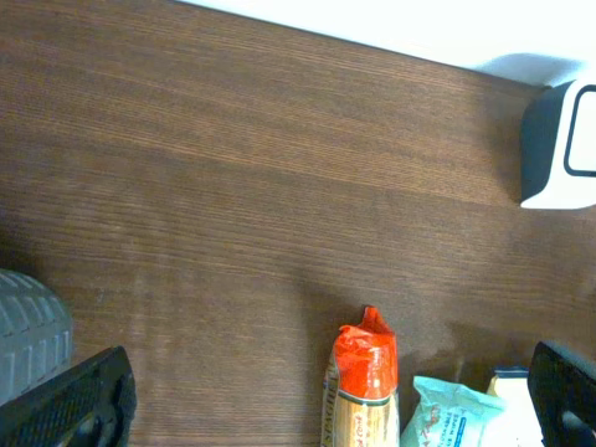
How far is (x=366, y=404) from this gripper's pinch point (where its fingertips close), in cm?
26.3

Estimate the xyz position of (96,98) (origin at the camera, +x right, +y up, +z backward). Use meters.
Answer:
(-0.184, 0.115, -0.386)

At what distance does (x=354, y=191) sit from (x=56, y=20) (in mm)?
320

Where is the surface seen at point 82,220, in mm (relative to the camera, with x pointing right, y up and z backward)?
(-189, 3, -372)

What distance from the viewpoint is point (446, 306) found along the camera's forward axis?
40.6cm

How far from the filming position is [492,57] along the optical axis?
0.419 metres

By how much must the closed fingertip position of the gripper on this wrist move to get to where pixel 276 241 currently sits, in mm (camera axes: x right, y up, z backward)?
(-28, 17, -297)

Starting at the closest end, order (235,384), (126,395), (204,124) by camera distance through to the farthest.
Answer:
(126,395), (235,384), (204,124)

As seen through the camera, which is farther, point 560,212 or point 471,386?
point 560,212

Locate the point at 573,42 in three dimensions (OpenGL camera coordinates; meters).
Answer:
(0.272, 0.179, -0.372)

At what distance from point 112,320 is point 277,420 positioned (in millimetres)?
172

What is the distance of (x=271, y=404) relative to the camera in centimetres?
37.3

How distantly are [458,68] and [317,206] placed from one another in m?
0.231

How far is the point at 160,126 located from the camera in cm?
39.1

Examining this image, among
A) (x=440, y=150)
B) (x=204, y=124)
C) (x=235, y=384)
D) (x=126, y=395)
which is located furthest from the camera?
(x=440, y=150)

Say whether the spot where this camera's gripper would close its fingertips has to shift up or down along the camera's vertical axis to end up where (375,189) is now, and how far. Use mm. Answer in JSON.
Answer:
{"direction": "up", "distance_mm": 69}

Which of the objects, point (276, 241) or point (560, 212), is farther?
point (560, 212)

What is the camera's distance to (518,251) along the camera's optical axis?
1.390 feet

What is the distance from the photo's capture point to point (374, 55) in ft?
1.405

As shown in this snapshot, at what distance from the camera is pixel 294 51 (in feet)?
1.367

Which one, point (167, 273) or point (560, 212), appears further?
point (560, 212)

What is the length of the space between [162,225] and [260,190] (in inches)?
3.73

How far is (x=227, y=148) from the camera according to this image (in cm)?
39.6

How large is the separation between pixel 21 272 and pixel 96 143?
12.7 centimetres

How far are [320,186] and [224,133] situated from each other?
107mm

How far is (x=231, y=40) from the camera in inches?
16.12

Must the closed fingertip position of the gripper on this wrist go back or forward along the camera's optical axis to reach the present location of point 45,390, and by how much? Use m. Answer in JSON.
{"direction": "back", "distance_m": 0.017}
